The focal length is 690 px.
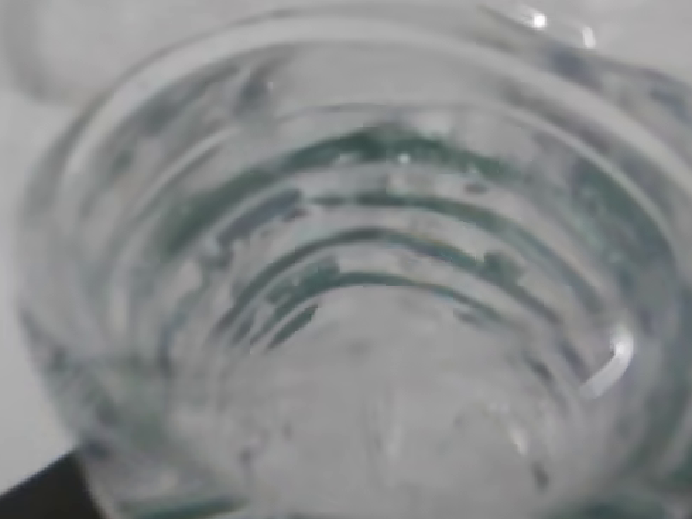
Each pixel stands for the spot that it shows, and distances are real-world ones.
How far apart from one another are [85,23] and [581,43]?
0.20 meters

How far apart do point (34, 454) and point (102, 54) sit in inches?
6.08

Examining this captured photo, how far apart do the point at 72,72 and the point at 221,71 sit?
0.188ft

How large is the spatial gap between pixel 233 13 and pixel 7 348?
15.1cm

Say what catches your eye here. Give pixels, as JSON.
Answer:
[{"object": "bottle", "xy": [400, 311]}]

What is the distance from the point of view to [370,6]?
27.6 cm

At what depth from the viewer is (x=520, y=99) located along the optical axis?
0.884ft

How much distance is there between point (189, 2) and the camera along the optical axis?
282 millimetres

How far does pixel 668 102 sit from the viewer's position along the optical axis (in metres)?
0.27

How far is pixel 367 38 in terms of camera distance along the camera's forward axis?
0.27m

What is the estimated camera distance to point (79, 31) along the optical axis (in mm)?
283

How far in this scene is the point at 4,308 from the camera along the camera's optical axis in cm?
25.2

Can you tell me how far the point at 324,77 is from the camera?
272mm

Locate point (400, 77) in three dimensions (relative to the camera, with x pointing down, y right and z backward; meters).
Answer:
(-0.073, 0.022, -0.272)

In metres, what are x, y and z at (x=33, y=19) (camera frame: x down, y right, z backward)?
(-0.096, -0.125, -0.282)
